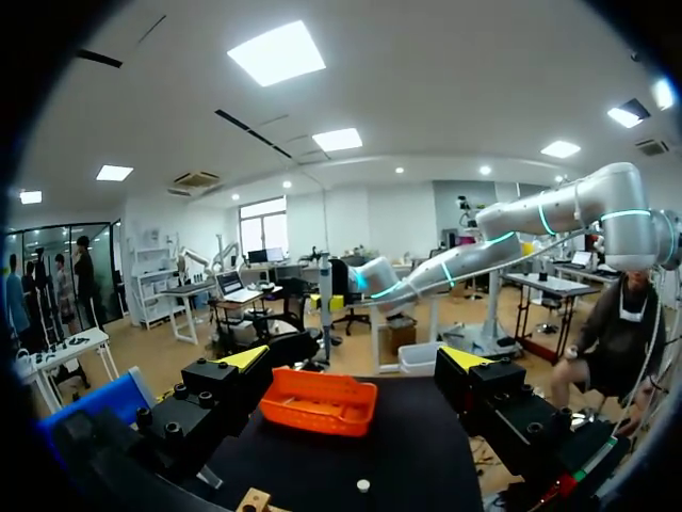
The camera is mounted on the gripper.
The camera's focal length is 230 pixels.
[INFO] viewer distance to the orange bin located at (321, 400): 553 millimeters.
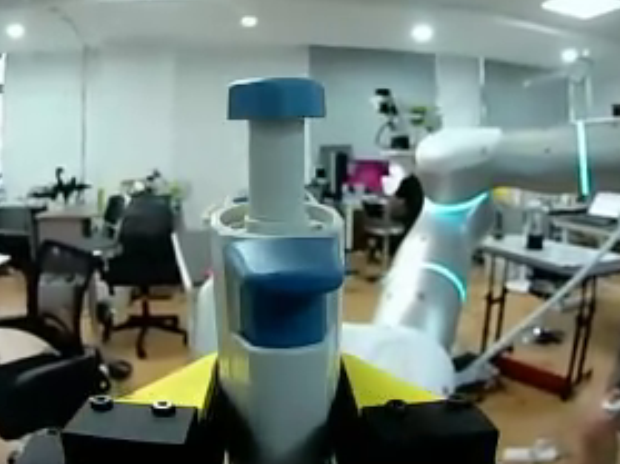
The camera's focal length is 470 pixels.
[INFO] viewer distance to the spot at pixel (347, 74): 5495 millimeters.
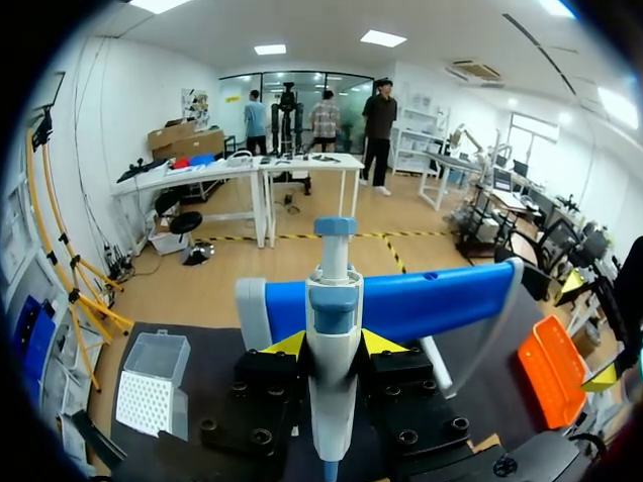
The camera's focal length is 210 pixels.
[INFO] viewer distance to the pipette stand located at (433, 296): 160 millimeters.
